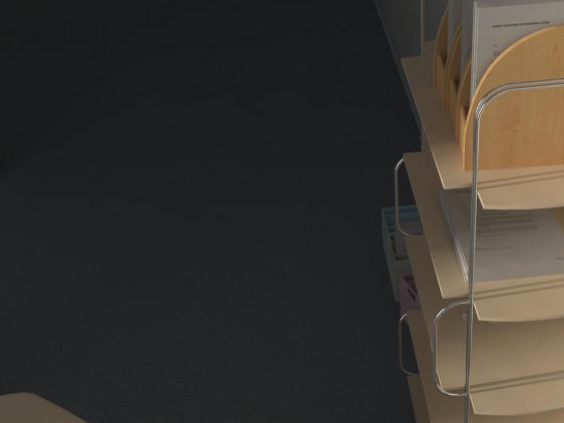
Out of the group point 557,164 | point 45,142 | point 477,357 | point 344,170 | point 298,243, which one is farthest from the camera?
point 45,142

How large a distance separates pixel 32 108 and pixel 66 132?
43 centimetres

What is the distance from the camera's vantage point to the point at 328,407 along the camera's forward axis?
3.01 meters

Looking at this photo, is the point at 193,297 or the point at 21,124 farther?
the point at 21,124

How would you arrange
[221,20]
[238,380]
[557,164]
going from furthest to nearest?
[221,20] > [238,380] > [557,164]

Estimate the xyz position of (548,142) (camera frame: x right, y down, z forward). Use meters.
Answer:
(0.47, -0.12, 1.55)

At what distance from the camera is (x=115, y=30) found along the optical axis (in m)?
6.07

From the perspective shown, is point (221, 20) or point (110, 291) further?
point (221, 20)

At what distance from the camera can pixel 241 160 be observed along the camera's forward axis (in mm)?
4453

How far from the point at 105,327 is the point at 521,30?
7.91ft

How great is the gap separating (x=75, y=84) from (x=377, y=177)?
7.08 ft

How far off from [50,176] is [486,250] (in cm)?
318

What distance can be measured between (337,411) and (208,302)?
2.62ft

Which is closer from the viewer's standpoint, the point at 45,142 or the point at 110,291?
the point at 110,291

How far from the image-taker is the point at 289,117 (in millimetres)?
4790

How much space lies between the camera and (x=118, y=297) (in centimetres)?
363

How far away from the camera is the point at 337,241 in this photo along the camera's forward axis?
3.81 metres

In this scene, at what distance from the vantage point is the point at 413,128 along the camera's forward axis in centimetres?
456

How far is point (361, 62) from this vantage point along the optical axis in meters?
5.29

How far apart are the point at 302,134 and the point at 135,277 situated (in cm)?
132

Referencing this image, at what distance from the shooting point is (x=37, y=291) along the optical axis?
146 inches

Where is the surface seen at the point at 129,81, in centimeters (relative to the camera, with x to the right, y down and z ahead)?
(-91, -77, 536)

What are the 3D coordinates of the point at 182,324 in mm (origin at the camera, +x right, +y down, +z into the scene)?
(-384, 438, 3447)
